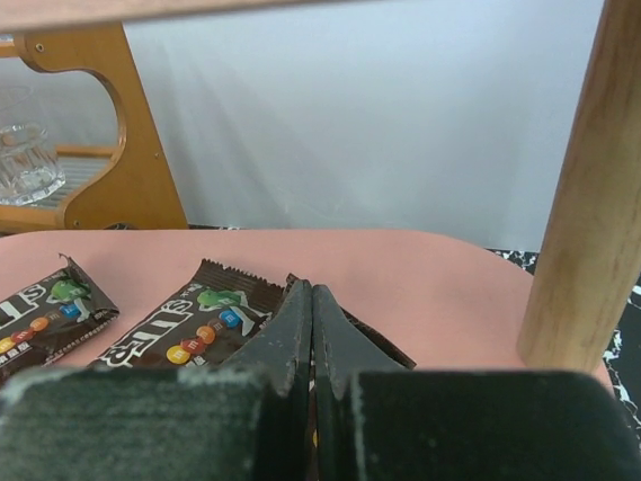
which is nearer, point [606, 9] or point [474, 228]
point [606, 9]
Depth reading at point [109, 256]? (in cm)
around 25.8 cm
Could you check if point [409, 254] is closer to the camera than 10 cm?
no
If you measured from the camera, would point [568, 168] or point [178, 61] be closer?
point [568, 168]
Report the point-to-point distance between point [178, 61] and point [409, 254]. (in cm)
around 37.8 cm
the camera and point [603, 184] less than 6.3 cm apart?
no
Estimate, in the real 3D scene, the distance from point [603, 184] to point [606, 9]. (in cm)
around 4.5 cm
